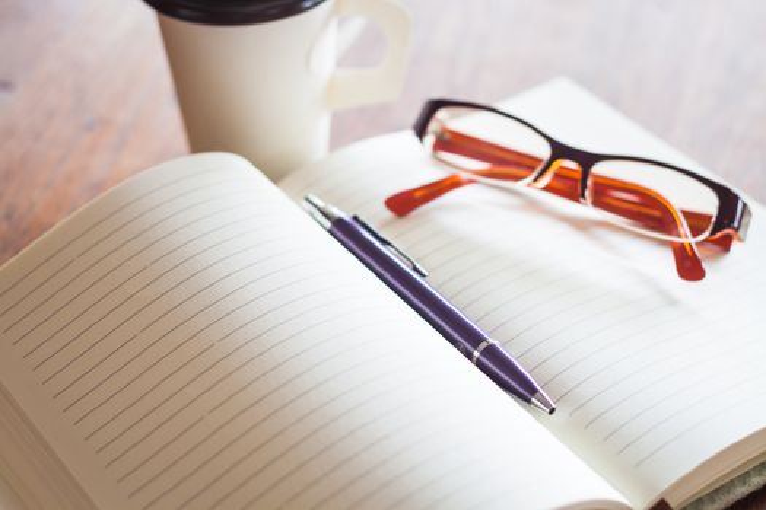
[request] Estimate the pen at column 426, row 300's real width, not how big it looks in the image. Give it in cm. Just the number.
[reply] 0.9
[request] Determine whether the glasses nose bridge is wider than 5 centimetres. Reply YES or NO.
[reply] NO
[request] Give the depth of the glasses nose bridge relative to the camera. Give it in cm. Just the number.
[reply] 50.6
